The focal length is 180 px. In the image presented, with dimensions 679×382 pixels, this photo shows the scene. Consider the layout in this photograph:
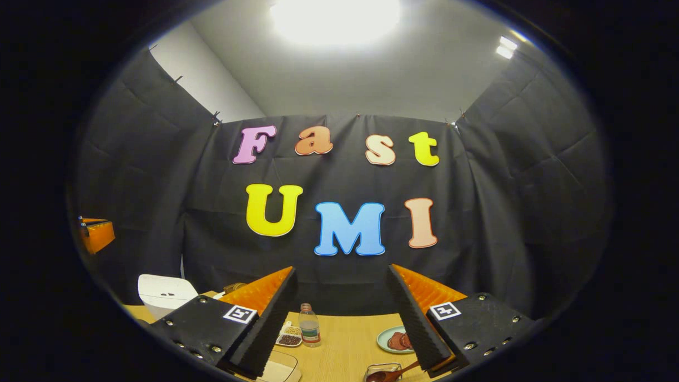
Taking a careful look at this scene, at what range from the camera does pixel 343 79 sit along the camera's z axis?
1727 mm

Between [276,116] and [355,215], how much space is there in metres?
0.940

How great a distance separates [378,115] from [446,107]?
1519 mm

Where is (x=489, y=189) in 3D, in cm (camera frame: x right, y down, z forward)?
(78.7, -1.5, 69.2)

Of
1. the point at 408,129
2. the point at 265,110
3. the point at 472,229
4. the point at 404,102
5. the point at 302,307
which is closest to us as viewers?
the point at 302,307

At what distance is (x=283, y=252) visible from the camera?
0.800 m

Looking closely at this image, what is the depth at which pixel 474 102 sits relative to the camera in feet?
2.535

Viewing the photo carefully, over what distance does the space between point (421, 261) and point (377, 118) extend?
3.353 feet

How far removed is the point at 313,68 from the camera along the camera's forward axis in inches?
61.88

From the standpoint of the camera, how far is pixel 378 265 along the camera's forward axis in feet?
2.519

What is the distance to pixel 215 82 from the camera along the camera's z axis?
4.430 feet

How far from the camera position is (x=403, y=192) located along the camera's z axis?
0.893 metres

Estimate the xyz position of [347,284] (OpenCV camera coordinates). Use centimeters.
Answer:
(3.7, 50.1, 74.2)

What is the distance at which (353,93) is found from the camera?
193.4 cm

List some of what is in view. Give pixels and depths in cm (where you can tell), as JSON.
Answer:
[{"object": "bright panel light", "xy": [336, 15]}, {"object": "wooden counter", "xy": [344, 351]}, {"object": "small bottle", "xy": [310, 326], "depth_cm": 35.9}, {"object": "white rice cooker", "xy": [165, 292]}]

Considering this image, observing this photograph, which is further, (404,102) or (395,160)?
(404,102)

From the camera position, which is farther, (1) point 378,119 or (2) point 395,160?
(1) point 378,119

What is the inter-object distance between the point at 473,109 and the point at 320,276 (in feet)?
4.726
